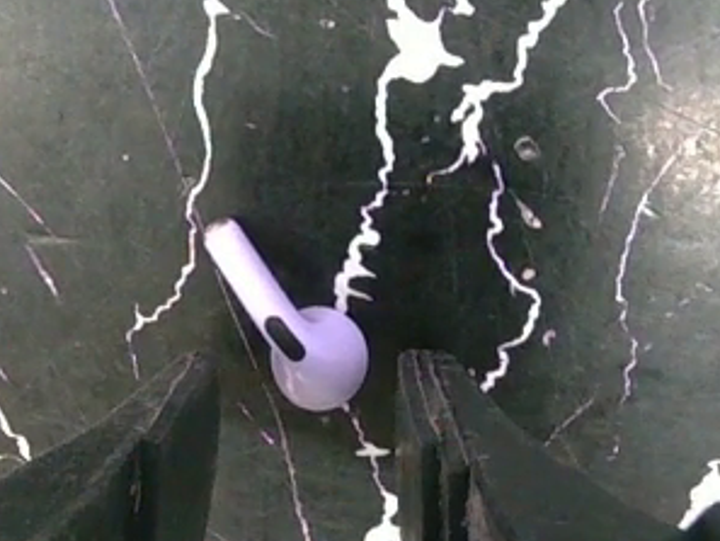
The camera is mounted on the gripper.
- sensor-to-point 241,88 distance (cm): 13.8
- sensor-to-point 500,98 distance (cm): 13.1
- point 648,154 camera distance (cm): 13.1
- lens-to-point 372,498 distance (cm): 16.6
- distance from camera to point 602,10 (cm): 12.4
